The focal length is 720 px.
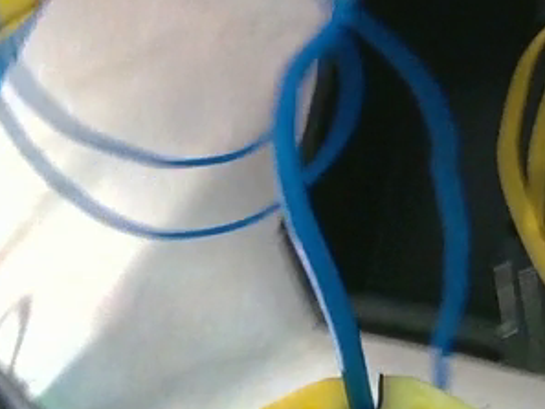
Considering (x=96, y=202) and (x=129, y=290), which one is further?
(x=96, y=202)

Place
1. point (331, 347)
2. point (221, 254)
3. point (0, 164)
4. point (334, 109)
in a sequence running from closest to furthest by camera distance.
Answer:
point (334, 109) < point (331, 347) < point (221, 254) < point (0, 164)

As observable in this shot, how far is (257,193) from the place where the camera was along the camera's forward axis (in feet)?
1.531

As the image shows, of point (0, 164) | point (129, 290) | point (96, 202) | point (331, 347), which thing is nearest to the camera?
point (331, 347)

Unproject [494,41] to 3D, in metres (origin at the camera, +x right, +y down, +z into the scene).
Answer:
(0.120, -0.088, 0.374)

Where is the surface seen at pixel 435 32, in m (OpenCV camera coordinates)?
(0.089, -0.094, 0.382)

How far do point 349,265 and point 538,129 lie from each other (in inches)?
5.74

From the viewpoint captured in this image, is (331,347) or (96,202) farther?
(96,202)

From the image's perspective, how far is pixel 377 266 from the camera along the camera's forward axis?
1.315 feet

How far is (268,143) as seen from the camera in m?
0.471

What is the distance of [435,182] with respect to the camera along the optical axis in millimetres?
392

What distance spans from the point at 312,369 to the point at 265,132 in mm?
156

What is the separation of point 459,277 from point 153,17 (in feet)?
1.101

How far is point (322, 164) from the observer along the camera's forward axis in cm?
35.7

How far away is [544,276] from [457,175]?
0.406ft

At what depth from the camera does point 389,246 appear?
39.9 centimetres

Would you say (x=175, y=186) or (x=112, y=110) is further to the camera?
(x=112, y=110)

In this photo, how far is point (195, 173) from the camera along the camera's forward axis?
1.648ft

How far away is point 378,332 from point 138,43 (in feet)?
1.098

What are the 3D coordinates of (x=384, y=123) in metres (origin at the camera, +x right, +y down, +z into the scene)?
(0.064, -0.046, 0.403)

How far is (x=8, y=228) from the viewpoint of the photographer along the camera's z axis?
1.985 feet

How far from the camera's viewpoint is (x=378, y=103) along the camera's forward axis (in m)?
0.400

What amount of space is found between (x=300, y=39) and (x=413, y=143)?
4.84 inches
